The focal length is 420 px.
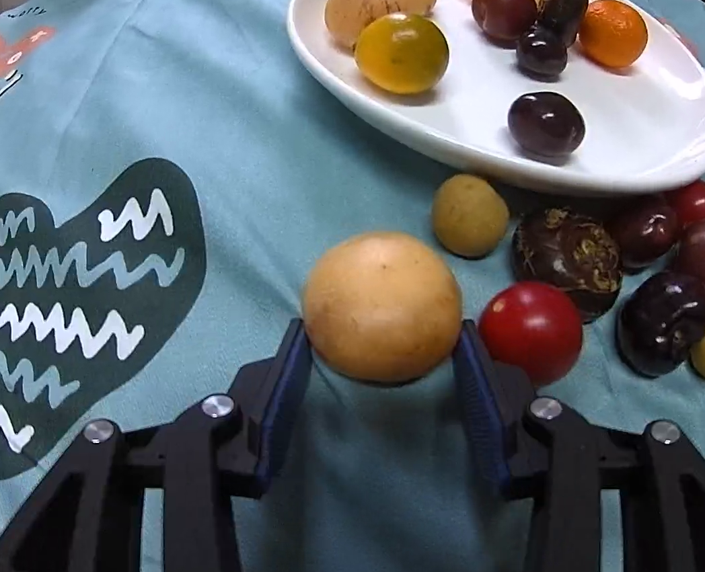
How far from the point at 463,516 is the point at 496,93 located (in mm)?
185

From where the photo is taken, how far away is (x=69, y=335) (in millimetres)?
130

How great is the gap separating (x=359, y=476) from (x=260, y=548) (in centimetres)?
3.7

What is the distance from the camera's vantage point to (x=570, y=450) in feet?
0.216

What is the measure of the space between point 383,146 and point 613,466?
0.147m

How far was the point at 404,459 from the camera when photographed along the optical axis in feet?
0.366

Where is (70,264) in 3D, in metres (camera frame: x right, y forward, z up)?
(-0.118, 0.143, 0.004)

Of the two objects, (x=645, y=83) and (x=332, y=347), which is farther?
(x=645, y=83)

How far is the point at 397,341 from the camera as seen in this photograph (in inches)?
4.02

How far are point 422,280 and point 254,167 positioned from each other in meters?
0.096

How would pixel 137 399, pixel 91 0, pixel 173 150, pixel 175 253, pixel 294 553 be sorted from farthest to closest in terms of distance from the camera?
pixel 91 0 → pixel 173 150 → pixel 175 253 → pixel 137 399 → pixel 294 553

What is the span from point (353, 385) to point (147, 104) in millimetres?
181

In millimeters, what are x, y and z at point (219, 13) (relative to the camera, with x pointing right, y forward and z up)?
(-100, 237, 189)

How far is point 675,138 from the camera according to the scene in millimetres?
161

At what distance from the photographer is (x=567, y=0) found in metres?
0.164

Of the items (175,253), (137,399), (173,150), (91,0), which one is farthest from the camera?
(91,0)

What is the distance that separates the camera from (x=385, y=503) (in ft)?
0.347

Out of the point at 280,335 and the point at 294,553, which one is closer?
the point at 294,553

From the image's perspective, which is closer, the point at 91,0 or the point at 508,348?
the point at 508,348

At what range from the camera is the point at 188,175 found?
0.535ft

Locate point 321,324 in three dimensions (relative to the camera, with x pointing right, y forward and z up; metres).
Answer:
(-0.008, 0.110, -0.010)

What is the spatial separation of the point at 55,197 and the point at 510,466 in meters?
0.209

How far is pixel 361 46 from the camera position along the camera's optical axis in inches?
6.23
